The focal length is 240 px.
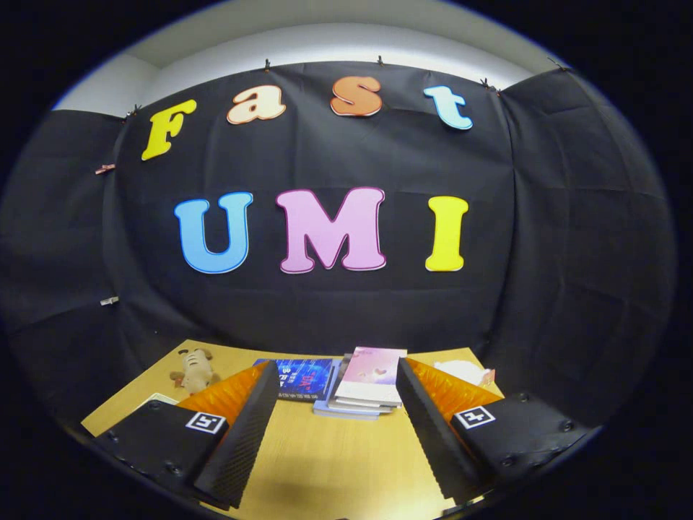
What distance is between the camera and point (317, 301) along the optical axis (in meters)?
0.838

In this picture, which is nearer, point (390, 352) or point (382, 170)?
point (390, 352)

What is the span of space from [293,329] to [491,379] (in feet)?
2.328

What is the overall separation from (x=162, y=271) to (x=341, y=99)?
3.595 feet

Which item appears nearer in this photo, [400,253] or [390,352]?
[390,352]

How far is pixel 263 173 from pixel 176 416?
842mm

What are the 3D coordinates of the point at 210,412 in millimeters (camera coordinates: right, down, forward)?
(-59, 76, 70)

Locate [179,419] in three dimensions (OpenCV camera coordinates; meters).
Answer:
(-0.064, 0.069, 0.052)

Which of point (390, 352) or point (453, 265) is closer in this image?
point (390, 352)

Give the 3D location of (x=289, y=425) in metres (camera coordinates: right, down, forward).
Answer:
(-0.136, 0.457, 0.424)

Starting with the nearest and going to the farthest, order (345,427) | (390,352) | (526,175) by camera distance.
(345,427), (390,352), (526,175)

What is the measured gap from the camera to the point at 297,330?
0.858 metres

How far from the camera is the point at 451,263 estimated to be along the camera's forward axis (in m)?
0.844

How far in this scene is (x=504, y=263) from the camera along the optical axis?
85.0cm

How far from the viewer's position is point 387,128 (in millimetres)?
744

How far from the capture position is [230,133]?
0.709 metres

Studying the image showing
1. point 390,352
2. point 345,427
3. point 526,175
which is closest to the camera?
point 345,427

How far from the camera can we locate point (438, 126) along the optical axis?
743mm

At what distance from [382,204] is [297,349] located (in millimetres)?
712

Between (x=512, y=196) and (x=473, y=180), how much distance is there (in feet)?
0.710

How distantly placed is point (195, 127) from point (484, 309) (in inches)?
60.02

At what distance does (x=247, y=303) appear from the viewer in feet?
2.744

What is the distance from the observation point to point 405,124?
74.1 cm
